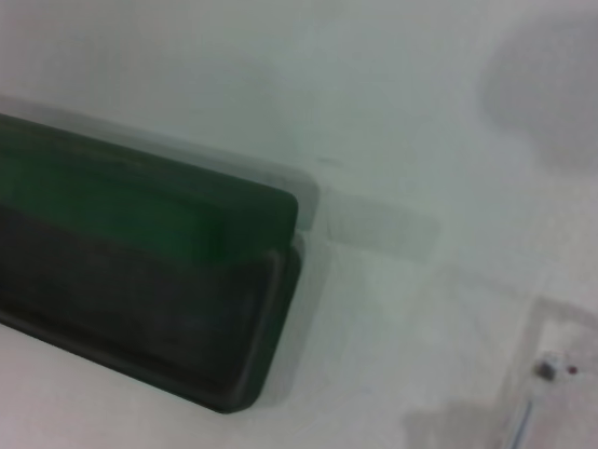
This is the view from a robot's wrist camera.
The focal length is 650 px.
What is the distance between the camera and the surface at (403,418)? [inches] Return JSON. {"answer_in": 9.0}
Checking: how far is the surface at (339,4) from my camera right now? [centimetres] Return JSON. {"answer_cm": 25.3}
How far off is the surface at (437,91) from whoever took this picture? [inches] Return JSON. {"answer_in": 9.4}
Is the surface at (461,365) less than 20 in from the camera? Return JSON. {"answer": true}
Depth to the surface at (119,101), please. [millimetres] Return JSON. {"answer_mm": 276}
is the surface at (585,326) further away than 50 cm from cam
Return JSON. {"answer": false}
